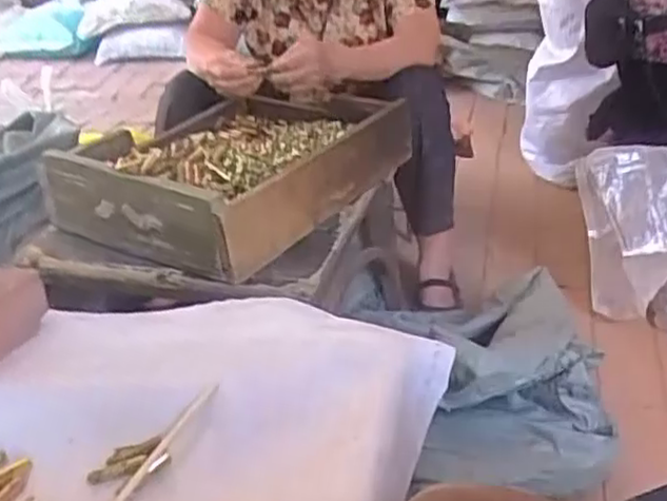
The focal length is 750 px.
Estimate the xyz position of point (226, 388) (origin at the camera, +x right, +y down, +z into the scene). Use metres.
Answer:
(-0.075, 0.098, 0.538)

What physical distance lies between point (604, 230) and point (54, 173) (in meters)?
0.947

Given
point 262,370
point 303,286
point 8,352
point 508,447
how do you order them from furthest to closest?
point 508,447 → point 303,286 → point 8,352 → point 262,370

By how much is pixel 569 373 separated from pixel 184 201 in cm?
60.7

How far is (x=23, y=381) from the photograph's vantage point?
583mm

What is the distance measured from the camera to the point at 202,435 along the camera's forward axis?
1.673ft

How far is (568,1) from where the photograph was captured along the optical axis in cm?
191.4

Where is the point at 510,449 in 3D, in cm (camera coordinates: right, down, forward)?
(25.8, 29.0, 106.6)

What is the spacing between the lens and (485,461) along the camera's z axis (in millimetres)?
1059

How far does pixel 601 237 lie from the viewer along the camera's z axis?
4.546 ft

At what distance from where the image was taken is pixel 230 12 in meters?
1.475

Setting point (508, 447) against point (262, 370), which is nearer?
point (262, 370)

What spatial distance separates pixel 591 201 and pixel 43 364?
1.036 metres

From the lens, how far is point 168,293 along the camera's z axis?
0.995 meters

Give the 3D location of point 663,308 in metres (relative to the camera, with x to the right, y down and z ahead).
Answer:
(0.648, 0.114, 1.411)

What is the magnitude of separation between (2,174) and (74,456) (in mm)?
948

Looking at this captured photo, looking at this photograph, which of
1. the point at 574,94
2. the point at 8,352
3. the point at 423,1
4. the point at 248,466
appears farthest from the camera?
the point at 574,94

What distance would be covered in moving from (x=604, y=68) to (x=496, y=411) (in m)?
0.997

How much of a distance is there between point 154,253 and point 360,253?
37.5 cm

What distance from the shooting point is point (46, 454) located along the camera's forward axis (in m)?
0.534

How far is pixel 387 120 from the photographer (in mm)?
1163

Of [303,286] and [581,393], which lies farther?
[581,393]
